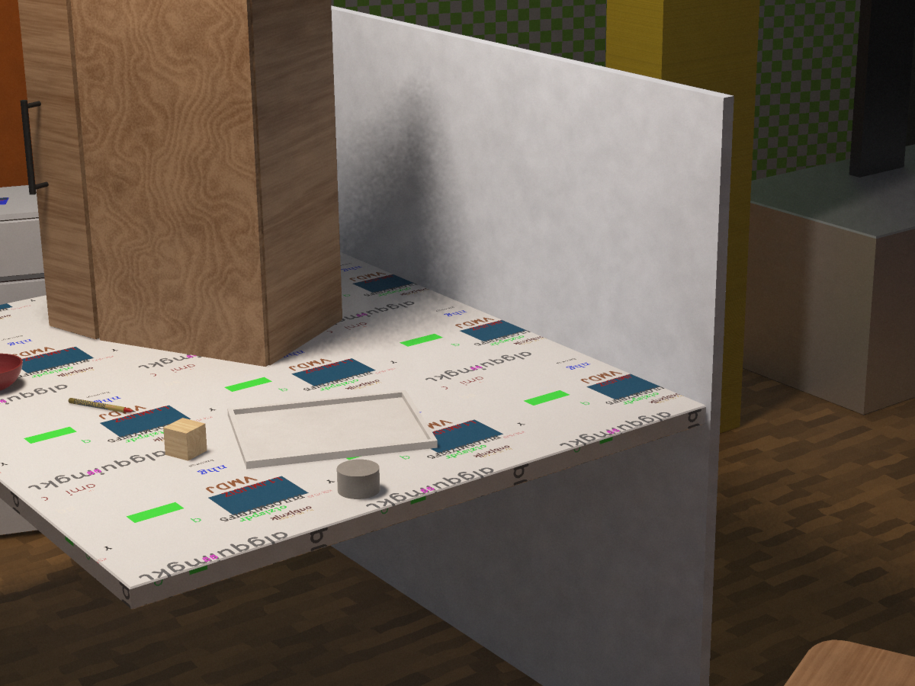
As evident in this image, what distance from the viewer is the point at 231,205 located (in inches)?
104.84

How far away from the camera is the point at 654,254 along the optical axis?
8.466 feet

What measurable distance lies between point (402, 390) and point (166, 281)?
1.452 feet

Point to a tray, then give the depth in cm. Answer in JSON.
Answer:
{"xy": [329, 429], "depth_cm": 248.2}

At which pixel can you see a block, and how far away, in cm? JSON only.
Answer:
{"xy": [184, 439], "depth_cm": 238.2}

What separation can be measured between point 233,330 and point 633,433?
2.186 feet

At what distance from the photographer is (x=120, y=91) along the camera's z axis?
2.68m

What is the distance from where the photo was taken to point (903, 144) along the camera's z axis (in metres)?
4.64

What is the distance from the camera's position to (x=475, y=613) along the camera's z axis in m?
3.19

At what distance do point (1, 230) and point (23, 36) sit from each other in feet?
2.85

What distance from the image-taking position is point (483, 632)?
10.437ft

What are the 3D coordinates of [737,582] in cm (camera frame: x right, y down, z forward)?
(54.6, 46.7, 341.3)

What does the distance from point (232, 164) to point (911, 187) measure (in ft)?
7.76

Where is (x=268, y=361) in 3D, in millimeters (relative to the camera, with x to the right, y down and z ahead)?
(-296, 29, 2736)

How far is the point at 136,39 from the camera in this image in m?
2.64

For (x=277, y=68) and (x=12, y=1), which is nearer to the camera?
(x=277, y=68)

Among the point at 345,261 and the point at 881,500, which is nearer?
the point at 345,261

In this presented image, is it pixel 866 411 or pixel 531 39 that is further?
pixel 531 39

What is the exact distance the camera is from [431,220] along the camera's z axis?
9.965 feet
